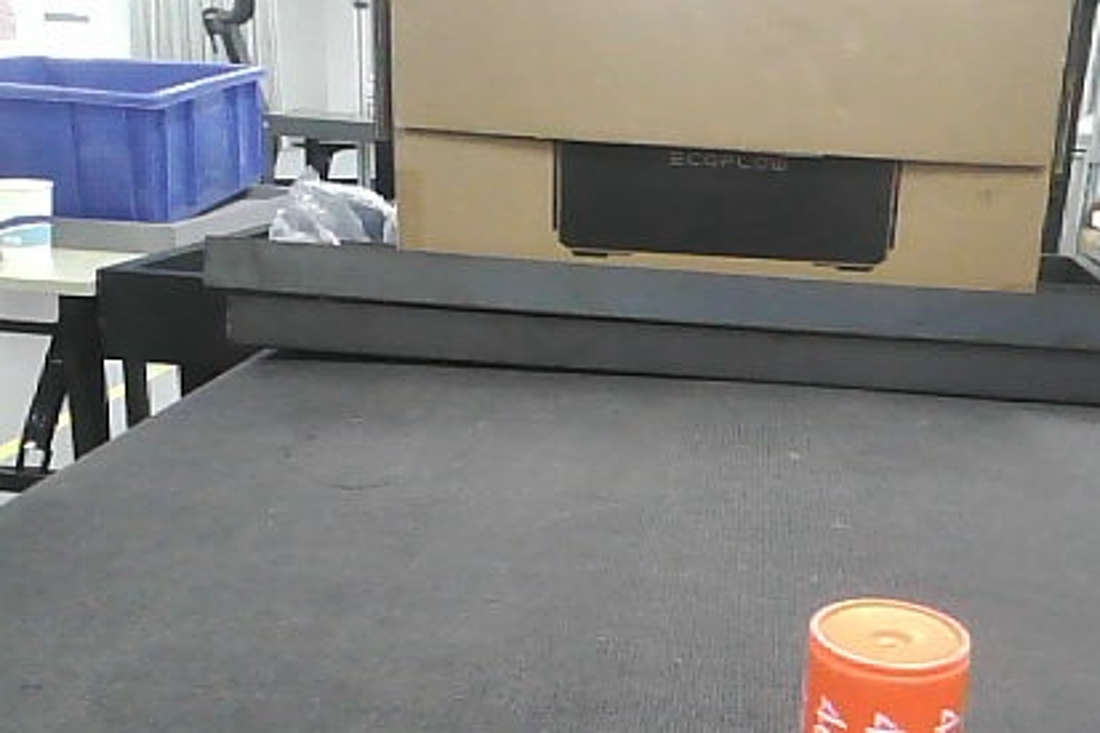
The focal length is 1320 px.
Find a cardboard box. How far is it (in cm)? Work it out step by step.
Location: (787, 115)
Edges: (396, 90), (1053, 131)
Size in the image = sqrt((1053 - 396)^2 + (131 - 90)^2) = 658 px
Physical size: about 45.4 cm
Distance = focal length * physical size / size in the image = 1320 * 45.4 / 658 = 91.1 cm
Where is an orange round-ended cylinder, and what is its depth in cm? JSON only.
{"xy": [888, 662], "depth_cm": 35.6}
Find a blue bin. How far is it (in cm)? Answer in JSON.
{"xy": [147, 142], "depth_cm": 148.1}
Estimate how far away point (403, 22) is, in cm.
88.7
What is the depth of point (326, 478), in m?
0.71
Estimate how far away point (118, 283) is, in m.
1.34
